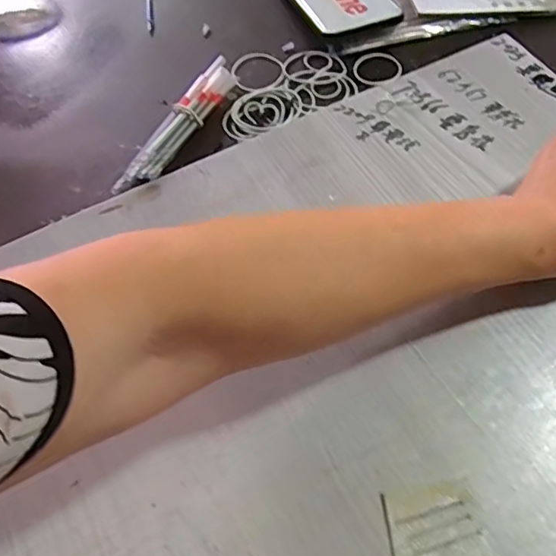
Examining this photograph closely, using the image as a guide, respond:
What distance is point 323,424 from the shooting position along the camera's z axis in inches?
13.07

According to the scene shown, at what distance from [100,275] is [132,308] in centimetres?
1.8

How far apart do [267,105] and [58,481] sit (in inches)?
12.08

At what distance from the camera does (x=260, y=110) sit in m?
0.47

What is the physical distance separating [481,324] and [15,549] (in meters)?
0.29

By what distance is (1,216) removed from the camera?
0.44 metres

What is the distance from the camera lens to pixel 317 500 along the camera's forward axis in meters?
0.31

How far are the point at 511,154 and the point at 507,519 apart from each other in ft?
0.87

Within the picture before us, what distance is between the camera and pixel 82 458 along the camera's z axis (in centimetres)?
32.2

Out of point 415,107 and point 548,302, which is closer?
point 548,302

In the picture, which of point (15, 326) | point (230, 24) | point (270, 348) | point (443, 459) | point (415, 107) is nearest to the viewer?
point (15, 326)

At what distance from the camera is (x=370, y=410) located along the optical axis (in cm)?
33.4

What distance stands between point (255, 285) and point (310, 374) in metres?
0.11

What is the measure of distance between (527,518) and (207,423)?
17.9 cm

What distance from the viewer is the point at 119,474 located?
1.065 ft

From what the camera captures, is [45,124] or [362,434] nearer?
[362,434]

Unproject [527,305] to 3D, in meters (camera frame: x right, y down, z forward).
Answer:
(0.159, 0.018, 0.366)

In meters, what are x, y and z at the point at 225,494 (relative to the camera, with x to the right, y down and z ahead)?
(-0.028, 0.117, 0.317)

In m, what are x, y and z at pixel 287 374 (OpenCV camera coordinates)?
(0.006, 0.057, 0.350)

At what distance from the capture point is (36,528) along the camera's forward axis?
0.31 meters

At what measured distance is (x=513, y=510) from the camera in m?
0.30

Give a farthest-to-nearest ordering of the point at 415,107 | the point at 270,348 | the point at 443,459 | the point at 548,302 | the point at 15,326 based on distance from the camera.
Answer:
the point at 415,107 > the point at 548,302 > the point at 443,459 > the point at 270,348 > the point at 15,326

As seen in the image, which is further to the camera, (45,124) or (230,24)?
(230,24)
